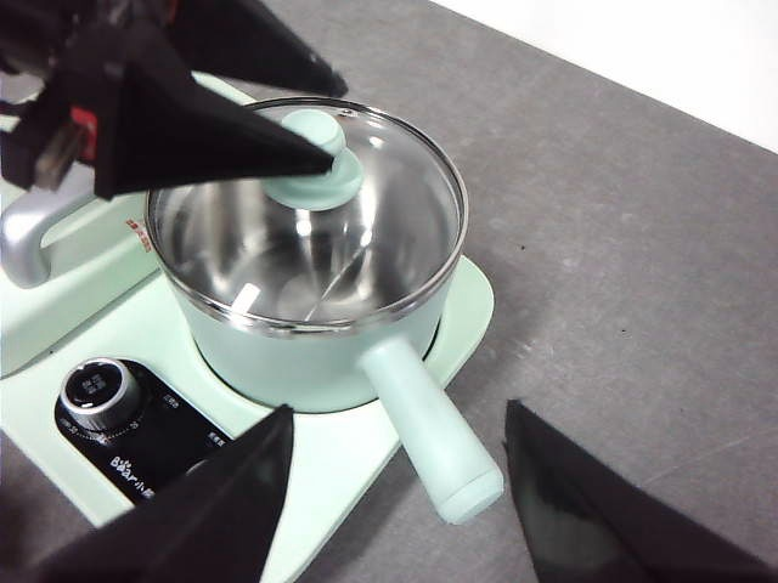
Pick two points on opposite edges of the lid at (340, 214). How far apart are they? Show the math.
True span ≈ 15.2 cm
Opposite edges: (147, 214), (466, 214)
Span in pixels = 466 - 147 = 319 px
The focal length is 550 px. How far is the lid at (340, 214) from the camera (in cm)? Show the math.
Distance from the camera = focal length * true span / span in pixels = 550 * 15.2 / 319 = 26.2 cm
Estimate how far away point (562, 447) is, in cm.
9.7
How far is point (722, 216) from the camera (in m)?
0.510
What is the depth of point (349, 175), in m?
0.252
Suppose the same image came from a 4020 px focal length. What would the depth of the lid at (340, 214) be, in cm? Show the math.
Distance from the camera = focal length * true span / span in pixels = 4020 * 15.2 / 319 = 191.5 cm
